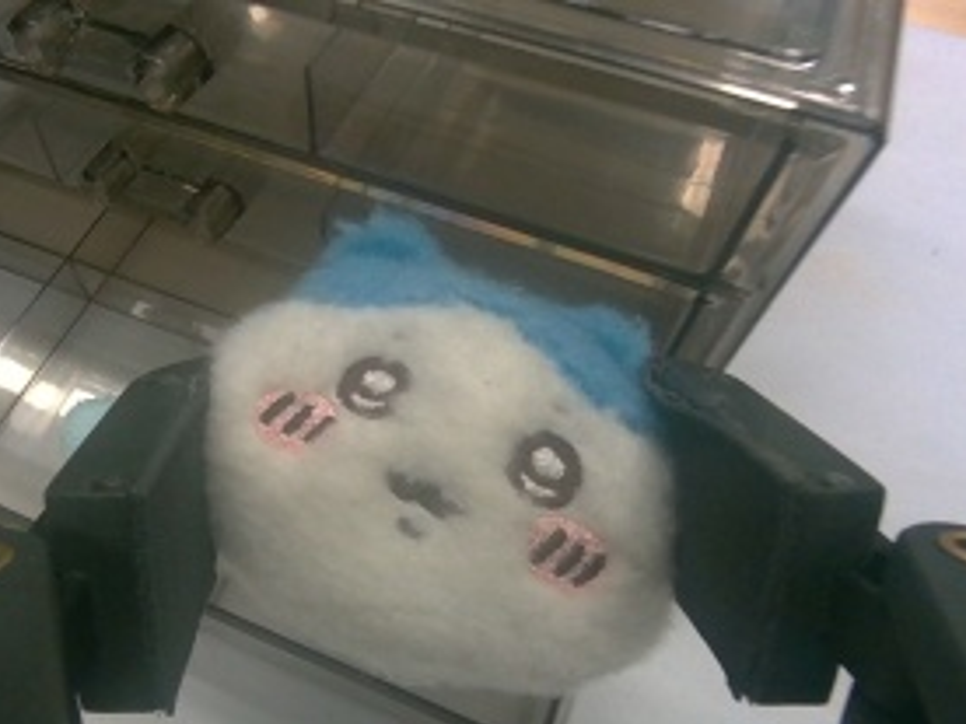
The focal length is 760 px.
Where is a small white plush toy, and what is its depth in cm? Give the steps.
Position in the image: (439, 480)
Edge pixels: (208, 452), (659, 452)
Apparent size = 659 - 208 = 451 px
Physical size ≈ 4.5 cm
Depth = focal length × physical size / apparent size = 760 × 4.5 / 451 = 7.6 cm
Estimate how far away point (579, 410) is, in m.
0.07
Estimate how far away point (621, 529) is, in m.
0.07
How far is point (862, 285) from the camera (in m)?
0.21
